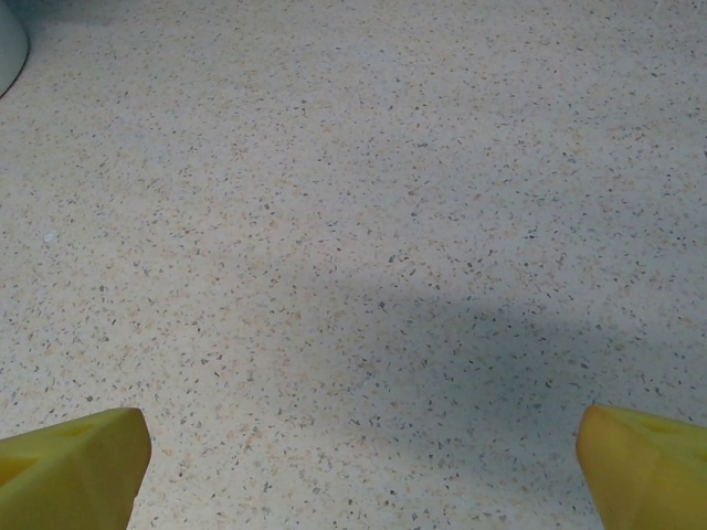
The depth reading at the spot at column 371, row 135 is 32.4cm.
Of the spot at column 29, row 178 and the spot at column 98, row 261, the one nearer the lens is the spot at column 98, row 261.
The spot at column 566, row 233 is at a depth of 26.6cm.
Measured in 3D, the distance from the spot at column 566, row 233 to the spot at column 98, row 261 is 31.2cm.
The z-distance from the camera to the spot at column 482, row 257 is 26.5cm.
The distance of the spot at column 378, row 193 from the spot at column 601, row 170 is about 14.8cm.
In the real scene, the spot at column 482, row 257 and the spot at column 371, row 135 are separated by 12.9cm, point to point.
